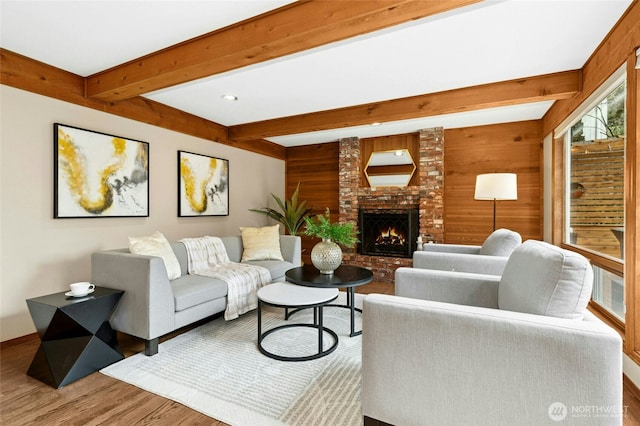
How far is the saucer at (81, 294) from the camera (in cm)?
218.8
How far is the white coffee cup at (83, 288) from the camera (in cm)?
218.9
